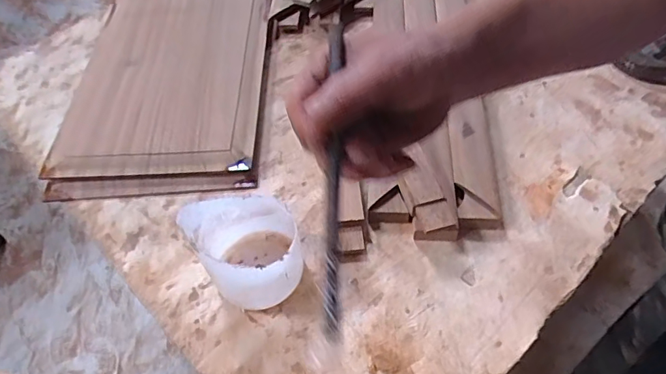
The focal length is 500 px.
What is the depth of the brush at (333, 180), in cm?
28.2
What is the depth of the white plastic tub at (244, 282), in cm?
49.2
